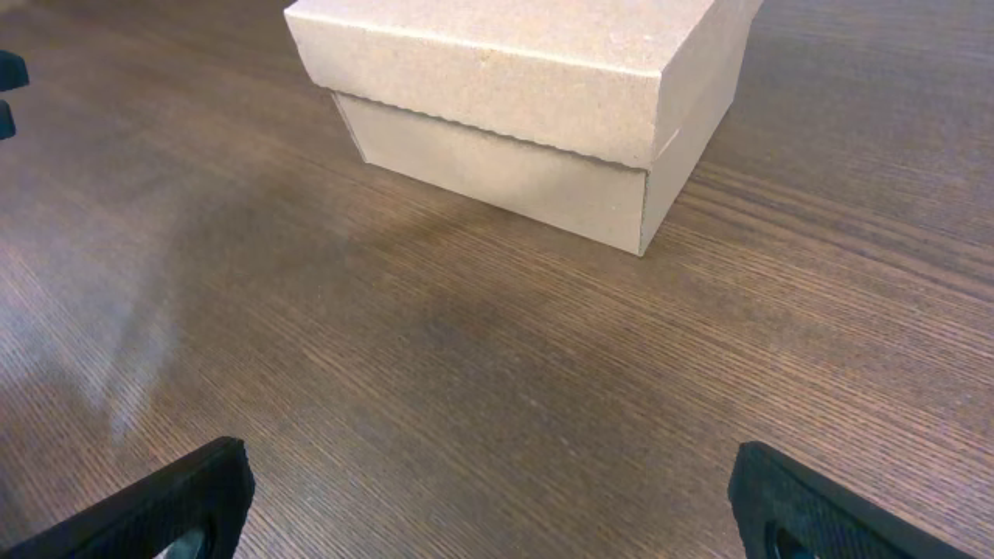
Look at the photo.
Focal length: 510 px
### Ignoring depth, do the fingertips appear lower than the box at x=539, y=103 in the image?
Yes

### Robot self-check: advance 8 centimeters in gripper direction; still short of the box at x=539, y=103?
Yes

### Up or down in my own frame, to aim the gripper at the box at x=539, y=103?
Up

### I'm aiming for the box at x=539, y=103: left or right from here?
Right

